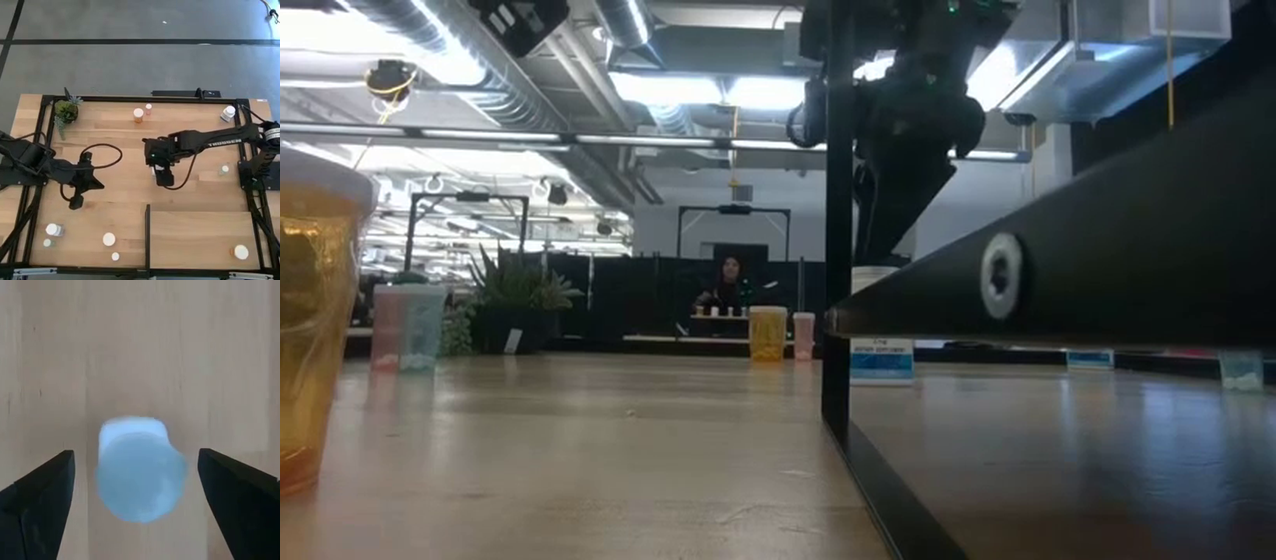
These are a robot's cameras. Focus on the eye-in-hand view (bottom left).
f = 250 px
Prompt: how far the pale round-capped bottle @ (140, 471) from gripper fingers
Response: 4 millimetres.

